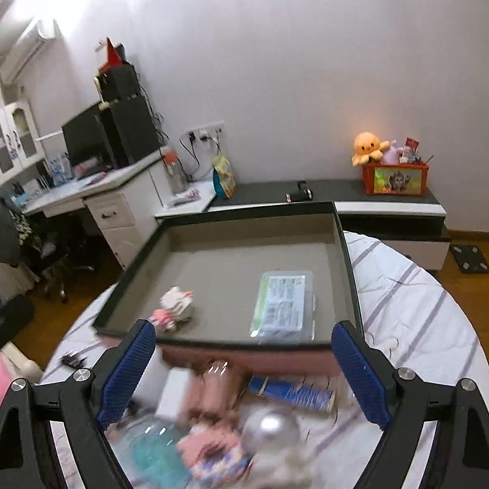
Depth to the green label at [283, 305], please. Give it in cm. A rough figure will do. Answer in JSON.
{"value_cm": 24}
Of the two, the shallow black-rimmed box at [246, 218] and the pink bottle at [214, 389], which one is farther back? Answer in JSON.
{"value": "shallow black-rimmed box"}
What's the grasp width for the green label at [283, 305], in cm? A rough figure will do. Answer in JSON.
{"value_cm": 5}
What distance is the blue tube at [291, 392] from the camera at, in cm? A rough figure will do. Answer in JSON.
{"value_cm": 19}
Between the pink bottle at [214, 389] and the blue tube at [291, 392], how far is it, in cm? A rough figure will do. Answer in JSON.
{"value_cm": 7}
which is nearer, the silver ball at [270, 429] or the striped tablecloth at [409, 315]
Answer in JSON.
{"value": "silver ball"}
